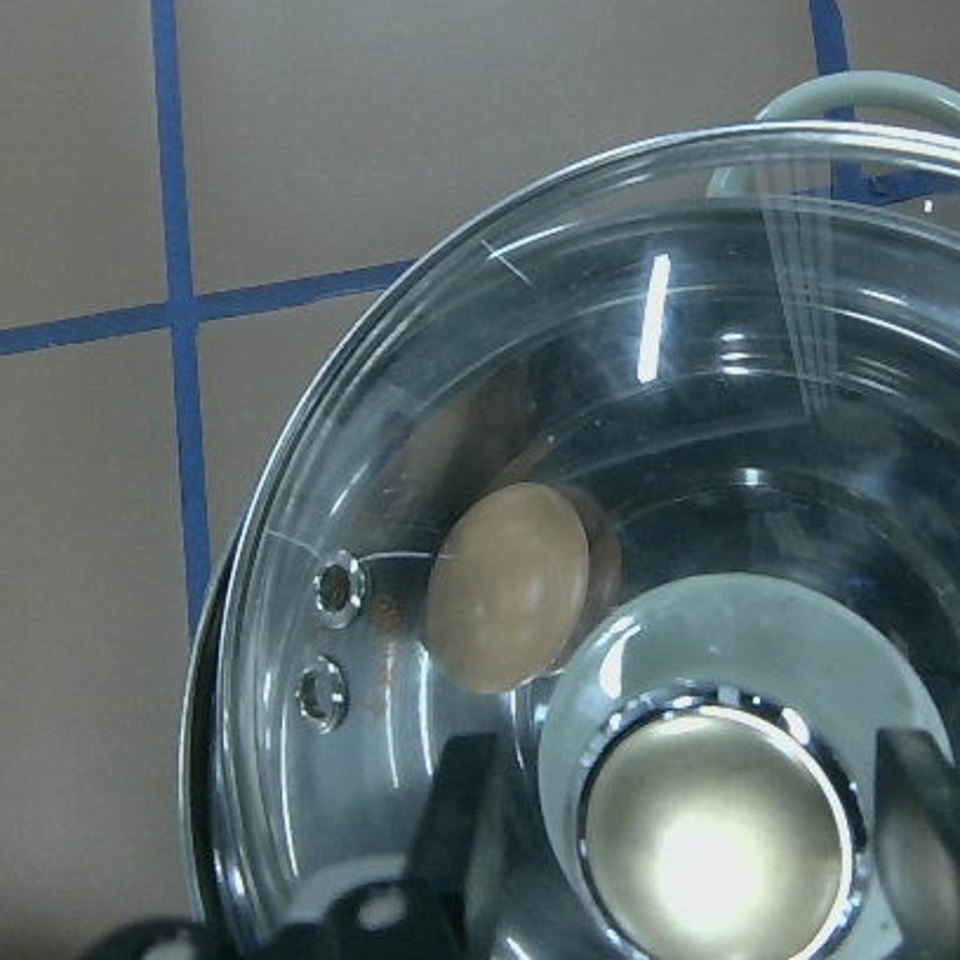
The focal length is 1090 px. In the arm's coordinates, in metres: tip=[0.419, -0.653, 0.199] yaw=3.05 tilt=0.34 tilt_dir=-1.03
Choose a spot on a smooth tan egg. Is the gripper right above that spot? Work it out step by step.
Smooth tan egg: at (507, 596)
Going straight down, the gripper lands at: (691, 789)
Error right in the picture ≈ -0.062 m
Error up in the picture ≈ 0.029 m
Picture right, in the arm's axes = (cos(yaw), sin(yaw)) = (cos(3.05), sin(3.05)) = (-0.996, 0.091)
Picture up, in the arm's axes = (-sin(yaw), cos(yaw)) = (-0.091, -0.996)
Move = error right × picture right + error up × picture up = -0.062 × (-0.996, 0.091) + 0.029 × (-0.091, -0.996) = (0.059, -0.035) m
Goal = tip + move = (0.419, -0.653) + (0.059, -0.035) = (0.478, -0.688) m
Length of the move = √(0.059² + (-0.035)²) = 0.069 m
Lined up (within 0.02 m)? 0.069 ≥ 0.02, so no
